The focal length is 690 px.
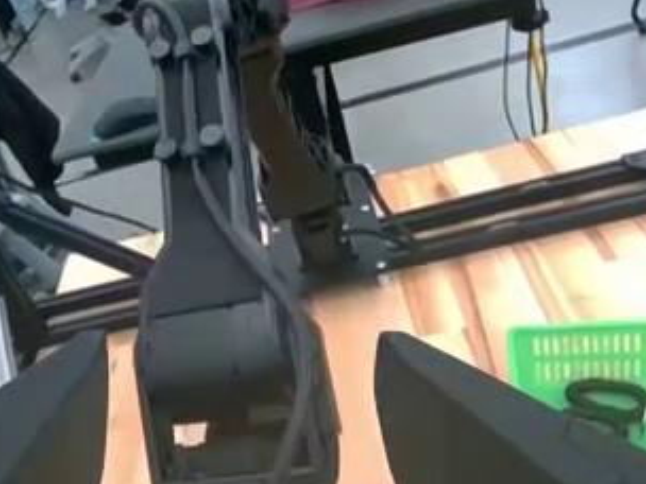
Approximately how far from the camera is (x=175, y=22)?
36.8 cm

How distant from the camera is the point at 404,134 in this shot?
2.62 metres

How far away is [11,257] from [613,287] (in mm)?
615

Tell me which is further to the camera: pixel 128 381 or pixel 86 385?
pixel 128 381

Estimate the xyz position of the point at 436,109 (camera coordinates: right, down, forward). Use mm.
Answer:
(409, -499, 2722)

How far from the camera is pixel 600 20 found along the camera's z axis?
3044mm

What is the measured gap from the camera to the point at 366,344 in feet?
2.28

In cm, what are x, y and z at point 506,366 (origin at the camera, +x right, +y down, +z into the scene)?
(15.5, 10.9, 64.2)

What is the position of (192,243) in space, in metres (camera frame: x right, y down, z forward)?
(-0.060, 0.001, 0.312)

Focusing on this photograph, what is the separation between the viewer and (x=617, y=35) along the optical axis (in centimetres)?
291.6

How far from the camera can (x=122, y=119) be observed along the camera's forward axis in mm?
1062

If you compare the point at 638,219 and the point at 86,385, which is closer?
the point at 86,385

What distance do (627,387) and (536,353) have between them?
0.223 feet

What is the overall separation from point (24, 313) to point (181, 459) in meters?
0.55

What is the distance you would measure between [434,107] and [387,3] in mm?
1772

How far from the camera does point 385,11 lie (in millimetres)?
974

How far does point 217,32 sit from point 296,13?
0.72m

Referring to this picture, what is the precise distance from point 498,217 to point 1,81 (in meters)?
1.38

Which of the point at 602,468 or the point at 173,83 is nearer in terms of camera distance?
the point at 602,468

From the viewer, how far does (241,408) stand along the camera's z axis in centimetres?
29.3

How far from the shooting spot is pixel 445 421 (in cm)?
8.9

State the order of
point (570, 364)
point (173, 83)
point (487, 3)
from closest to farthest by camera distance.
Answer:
1. point (173, 83)
2. point (570, 364)
3. point (487, 3)

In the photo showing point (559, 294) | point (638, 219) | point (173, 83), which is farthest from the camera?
point (638, 219)
